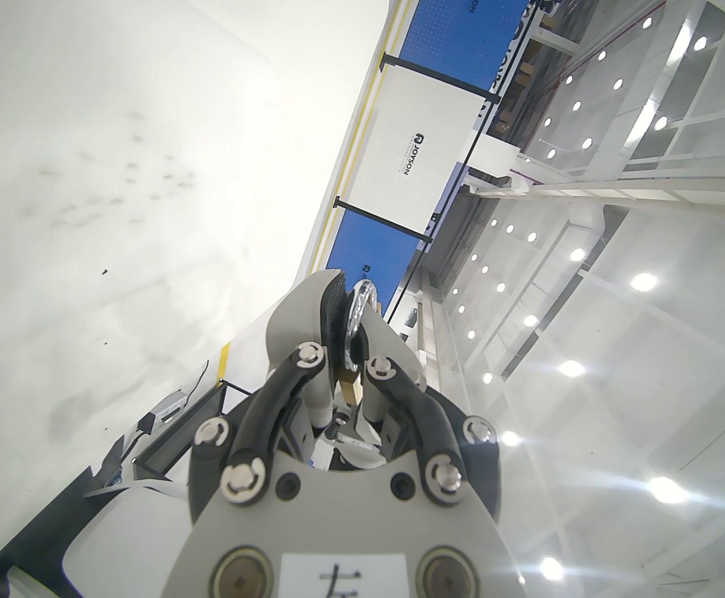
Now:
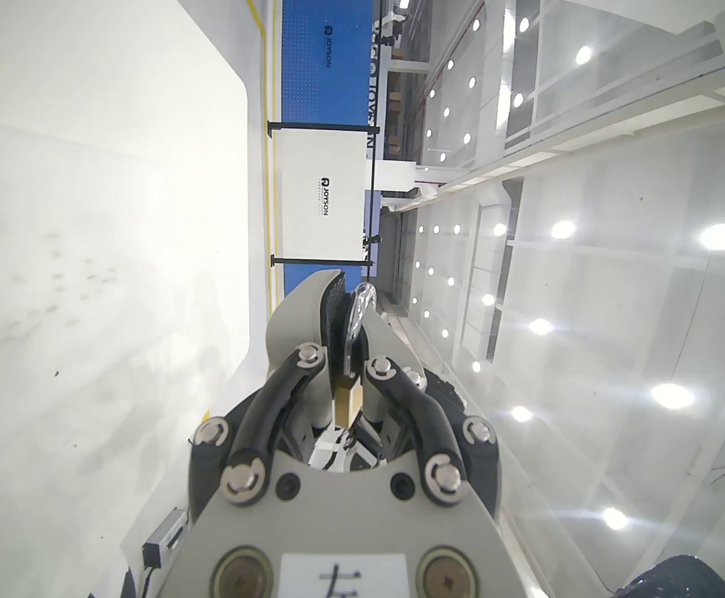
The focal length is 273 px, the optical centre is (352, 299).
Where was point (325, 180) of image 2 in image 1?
[419, 136]
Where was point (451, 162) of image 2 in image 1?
[558, 163]
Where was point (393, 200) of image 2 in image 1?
[478, 181]
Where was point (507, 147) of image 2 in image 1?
[627, 170]
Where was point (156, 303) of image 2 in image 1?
[224, 222]
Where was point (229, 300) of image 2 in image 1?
[289, 236]
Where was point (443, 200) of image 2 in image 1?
[531, 201]
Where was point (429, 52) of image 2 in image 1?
[583, 34]
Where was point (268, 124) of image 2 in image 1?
[384, 56]
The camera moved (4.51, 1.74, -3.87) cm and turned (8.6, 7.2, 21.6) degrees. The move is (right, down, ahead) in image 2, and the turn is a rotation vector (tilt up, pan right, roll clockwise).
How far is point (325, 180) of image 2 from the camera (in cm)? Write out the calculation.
Same point in image 1: (419, 136)
Lens distortion: small
Without the rotation = (419, 136) rotated by (-8.6, -7.2, -21.6) degrees = (329, 182)
Parallax in x = 329 - 325 = 4 px, too small to triangulate
Depth ~ 292.8 cm
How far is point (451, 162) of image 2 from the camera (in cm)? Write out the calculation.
Same point in image 1: (558, 163)
Lens distortion: too large to triangulate
Depth ~ 611.6 cm
